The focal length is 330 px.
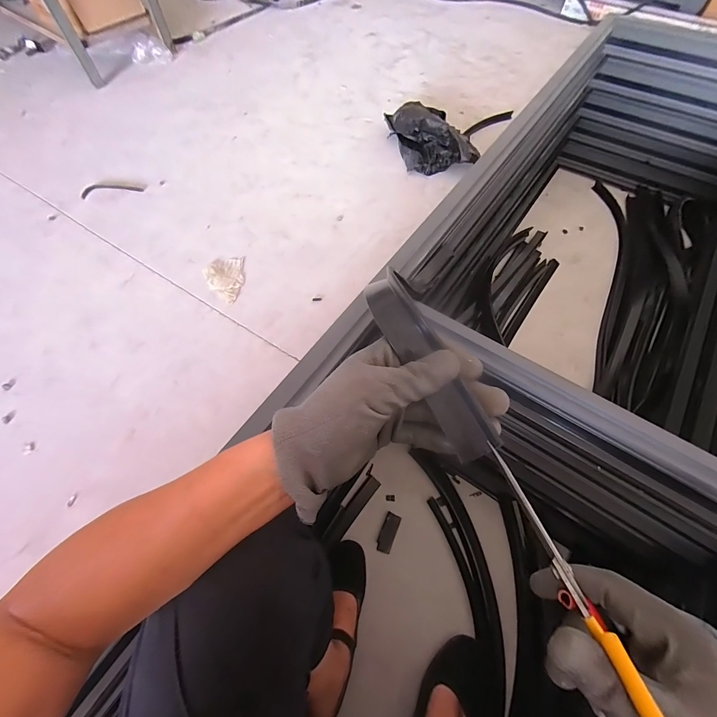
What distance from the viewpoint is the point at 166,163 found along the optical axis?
51.11 inches

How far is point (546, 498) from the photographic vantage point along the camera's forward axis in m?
0.559

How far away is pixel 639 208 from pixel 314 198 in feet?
3.622

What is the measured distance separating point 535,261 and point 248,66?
1.742 metres

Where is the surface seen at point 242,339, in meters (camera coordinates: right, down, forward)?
(-0.310, -0.049, 0.894)

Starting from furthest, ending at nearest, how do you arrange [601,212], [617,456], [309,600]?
[601,212] > [617,456] > [309,600]

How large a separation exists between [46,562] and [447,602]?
24.40 inches

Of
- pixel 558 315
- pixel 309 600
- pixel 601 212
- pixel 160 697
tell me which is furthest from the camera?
pixel 601 212

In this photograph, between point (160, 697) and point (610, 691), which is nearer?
point (610, 691)

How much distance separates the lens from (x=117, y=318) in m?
0.912

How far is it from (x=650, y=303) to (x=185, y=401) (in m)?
1.259

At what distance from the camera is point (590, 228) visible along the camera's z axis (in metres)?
1.100

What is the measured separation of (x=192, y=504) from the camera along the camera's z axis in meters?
0.213

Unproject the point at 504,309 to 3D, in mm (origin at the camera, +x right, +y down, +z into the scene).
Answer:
(402, -134, 911)

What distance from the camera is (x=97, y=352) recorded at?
86.9cm

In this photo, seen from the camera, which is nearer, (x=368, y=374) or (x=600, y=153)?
(x=368, y=374)

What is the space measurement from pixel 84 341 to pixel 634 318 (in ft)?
4.769

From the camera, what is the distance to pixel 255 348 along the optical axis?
34.83 inches

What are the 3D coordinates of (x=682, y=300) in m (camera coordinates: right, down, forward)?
(0.844, -0.151, 0.859)

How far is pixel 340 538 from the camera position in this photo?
65.9 cm

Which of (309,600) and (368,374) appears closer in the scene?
(368,374)

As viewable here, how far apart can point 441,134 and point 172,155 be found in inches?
40.28

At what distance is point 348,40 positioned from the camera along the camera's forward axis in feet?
6.058
